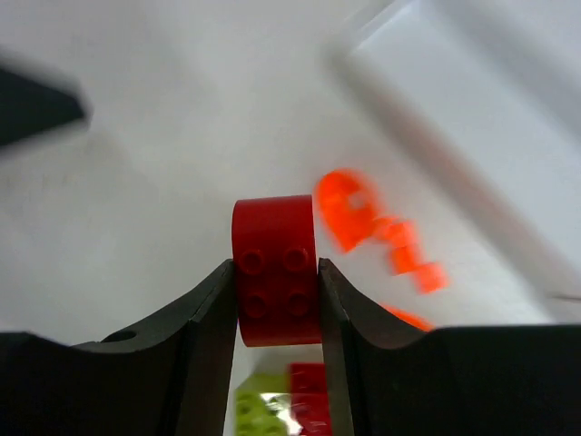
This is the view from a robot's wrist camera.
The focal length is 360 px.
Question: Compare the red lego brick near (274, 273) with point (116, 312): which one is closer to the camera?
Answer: Should be the red lego brick near (274, 273).

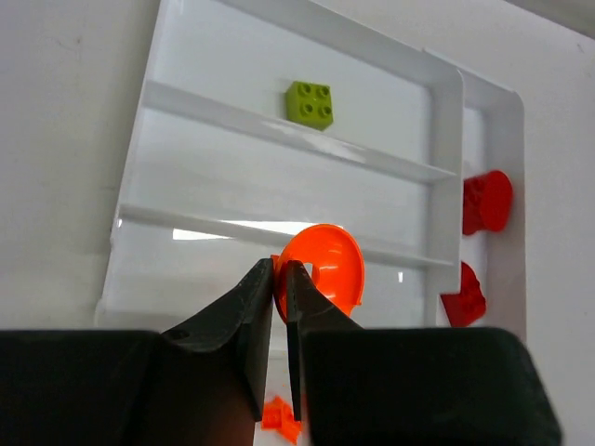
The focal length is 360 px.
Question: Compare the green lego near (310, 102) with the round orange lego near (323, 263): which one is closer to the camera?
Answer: Should be the round orange lego.

